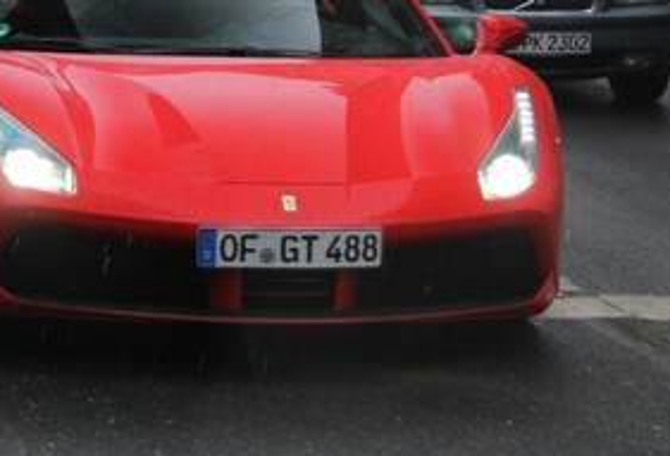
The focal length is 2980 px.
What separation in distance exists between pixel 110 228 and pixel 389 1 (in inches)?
82.1

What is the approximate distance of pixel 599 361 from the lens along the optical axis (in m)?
8.86

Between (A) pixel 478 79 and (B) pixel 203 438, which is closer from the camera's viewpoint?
(B) pixel 203 438

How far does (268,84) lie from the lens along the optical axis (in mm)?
9019

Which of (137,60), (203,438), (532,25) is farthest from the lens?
(532,25)

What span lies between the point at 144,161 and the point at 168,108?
365mm

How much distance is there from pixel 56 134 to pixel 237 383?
90 centimetres

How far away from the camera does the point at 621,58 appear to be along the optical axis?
15.7 m

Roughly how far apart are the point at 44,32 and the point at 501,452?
8.46ft

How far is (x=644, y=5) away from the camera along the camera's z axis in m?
15.7

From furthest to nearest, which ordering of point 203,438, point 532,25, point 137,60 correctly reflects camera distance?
point 532,25 → point 137,60 → point 203,438

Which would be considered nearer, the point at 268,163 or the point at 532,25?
the point at 268,163

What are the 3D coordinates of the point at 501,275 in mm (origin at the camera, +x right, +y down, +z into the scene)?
(484, 138, 8671)

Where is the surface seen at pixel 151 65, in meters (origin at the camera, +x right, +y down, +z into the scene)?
(-0.57, -0.50, 9.15)

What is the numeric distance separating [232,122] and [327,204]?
48 centimetres

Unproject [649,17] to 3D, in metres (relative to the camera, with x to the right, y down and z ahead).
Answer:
(1.65, -1.10, 15.67)

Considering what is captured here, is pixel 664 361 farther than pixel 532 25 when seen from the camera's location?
No

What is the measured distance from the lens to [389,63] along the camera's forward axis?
9.47 meters

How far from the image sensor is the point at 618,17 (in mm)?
15585

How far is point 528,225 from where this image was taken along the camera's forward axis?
8.67m

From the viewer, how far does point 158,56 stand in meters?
9.31

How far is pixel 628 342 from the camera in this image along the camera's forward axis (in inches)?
362

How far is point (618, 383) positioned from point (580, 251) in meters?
2.41
